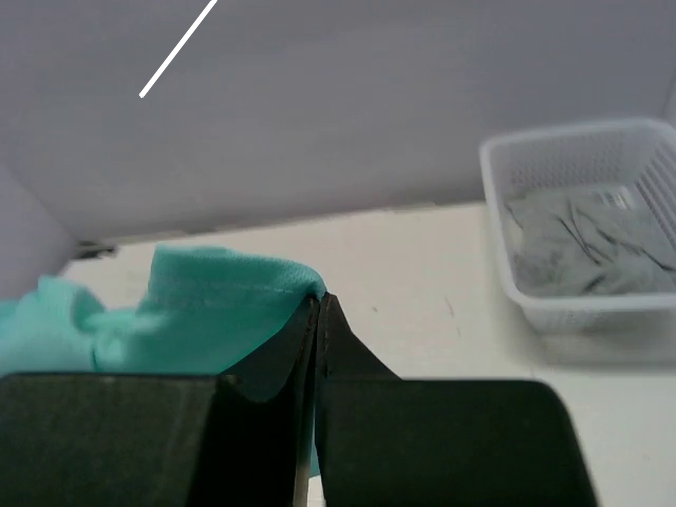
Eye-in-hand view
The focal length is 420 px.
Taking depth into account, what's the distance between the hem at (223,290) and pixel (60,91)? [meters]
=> 0.785m.
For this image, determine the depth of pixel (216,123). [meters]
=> 0.718m.
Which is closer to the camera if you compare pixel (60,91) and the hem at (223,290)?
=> The hem at (223,290).
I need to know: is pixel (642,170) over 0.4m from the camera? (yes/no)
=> Yes.
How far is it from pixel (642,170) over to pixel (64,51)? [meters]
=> 0.929m.
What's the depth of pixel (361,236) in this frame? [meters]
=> 0.741m.
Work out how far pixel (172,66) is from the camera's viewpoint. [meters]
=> 0.654m.
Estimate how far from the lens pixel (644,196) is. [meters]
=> 0.615m.
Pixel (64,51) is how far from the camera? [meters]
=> 0.661m.
